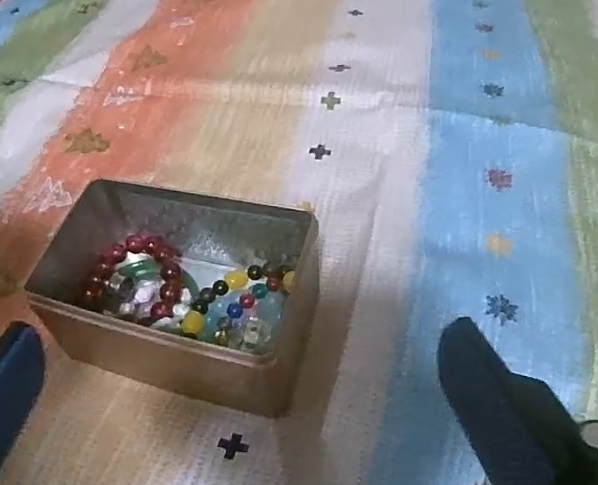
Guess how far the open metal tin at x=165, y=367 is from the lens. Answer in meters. 0.259 m
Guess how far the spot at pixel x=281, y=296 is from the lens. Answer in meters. 0.314 m
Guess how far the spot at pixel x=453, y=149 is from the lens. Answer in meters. 0.390 m
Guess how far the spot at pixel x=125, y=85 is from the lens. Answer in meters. 0.466 m
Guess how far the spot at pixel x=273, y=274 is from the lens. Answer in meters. 0.321 m
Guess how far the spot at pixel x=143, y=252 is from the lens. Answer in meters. 0.338 m
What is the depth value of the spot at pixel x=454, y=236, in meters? 0.347 m
